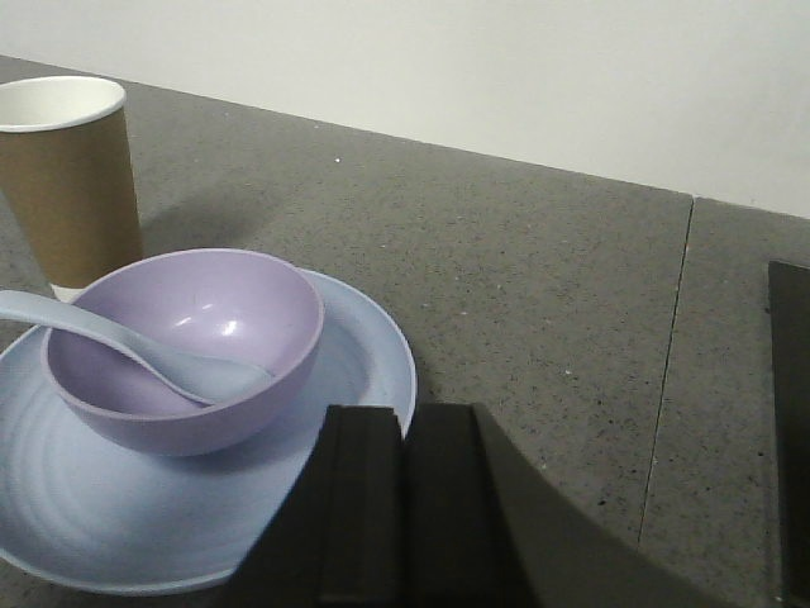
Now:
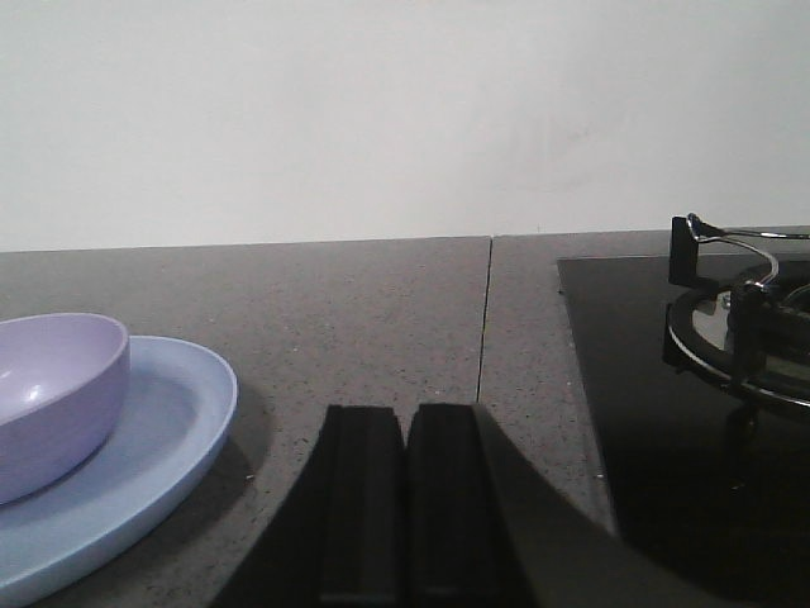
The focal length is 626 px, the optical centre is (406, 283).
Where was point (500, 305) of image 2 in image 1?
[692, 310]
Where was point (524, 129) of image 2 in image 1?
[778, 86]
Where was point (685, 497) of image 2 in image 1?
out of view
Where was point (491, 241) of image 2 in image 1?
[692, 205]
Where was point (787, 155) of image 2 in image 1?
out of view
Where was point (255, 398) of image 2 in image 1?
[422, 371]
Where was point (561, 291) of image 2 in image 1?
[767, 309]
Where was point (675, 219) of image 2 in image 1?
out of view
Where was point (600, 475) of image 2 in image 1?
[778, 597]
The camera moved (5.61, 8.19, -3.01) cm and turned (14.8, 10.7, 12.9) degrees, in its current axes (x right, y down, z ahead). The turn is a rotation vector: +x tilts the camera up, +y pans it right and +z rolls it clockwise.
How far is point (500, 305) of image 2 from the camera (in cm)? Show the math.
Same point in image 1: (692, 310)
Lens distortion: small
Corrected for the turn = (692, 310) rotated by (-14.8, -10.7, -12.9) degrees = (584, 418)
Disparity in y = 418 - 305 = 113 px
Pixels from centre = 418 - 283 = 135 px
Depth = (focal length · move down - pixels from centre · move ahead) / disparity = (626 · 8.19 - 135 · (-3.01)) / 113 = (5126.94 - (-406.35)) / 113 = 5533.29 / 113 = 49.0 cm
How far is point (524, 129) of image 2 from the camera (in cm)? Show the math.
Same point in image 1: (778, 86)
Lens distortion: small
Corrected for the turn = (778, 86) rotated by (-14.8, -10.7, -12.9) degrees = (591, 207)
Disparity in y = 207 - 129 = 78 px
Pixels from centre = 207 - 283 = -76 px
Depth = (focal length · move down - pixels from centre · move ahead) / disparity = (626 · 8.19 - (-76) · (-3.01)) / 78 = (5126.94 - 228.76) / 78 = 4898.18 / 78 = 62.8 cm
